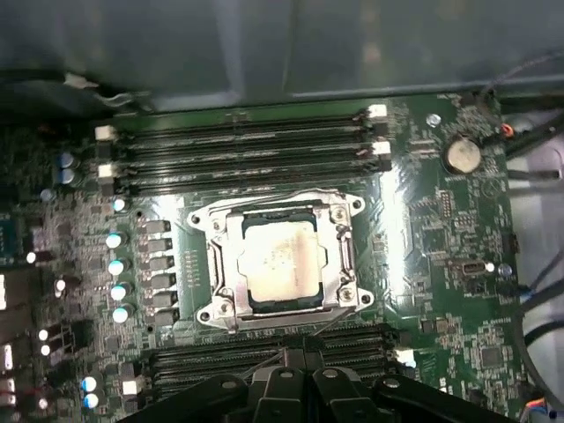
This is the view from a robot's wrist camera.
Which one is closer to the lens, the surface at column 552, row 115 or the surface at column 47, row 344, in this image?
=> The surface at column 47, row 344.
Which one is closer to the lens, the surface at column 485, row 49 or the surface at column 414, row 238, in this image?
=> The surface at column 485, row 49.
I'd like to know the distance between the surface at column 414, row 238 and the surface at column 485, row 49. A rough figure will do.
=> 105 millimetres.
